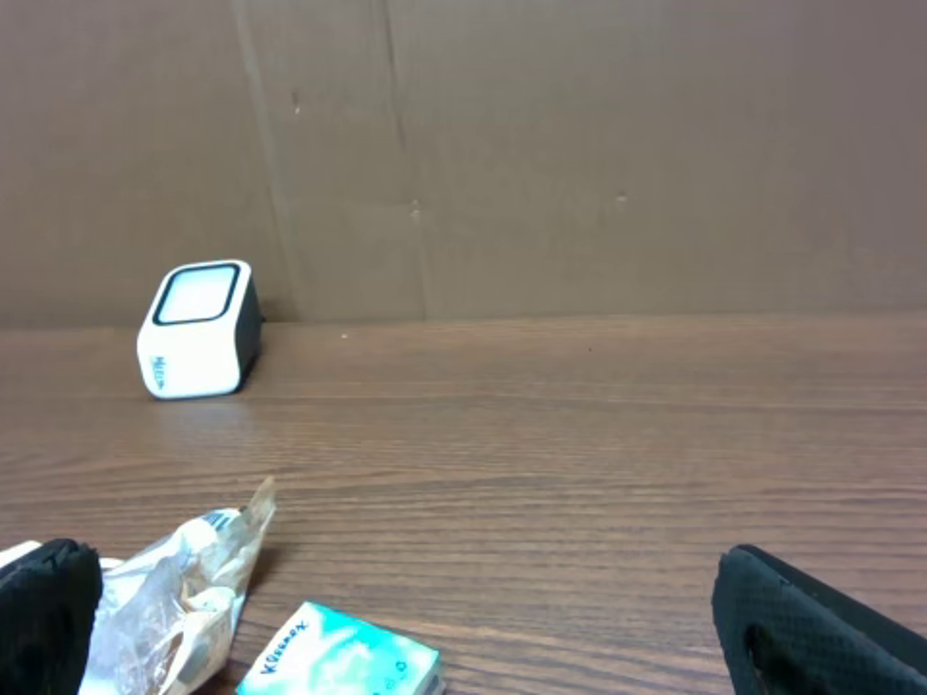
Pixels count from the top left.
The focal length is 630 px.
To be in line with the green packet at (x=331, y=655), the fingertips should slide 0.037 m to the left.
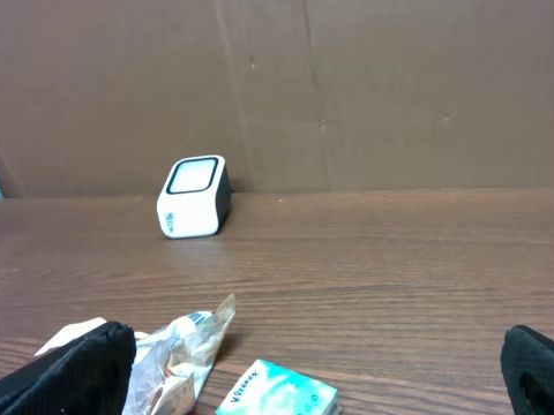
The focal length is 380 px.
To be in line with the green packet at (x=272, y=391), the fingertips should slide 0.037 m to the left.
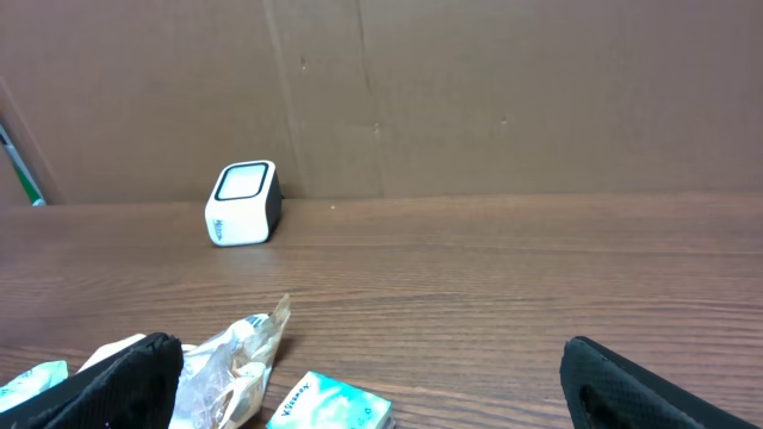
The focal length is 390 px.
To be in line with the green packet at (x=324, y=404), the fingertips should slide 0.037 m to the left.
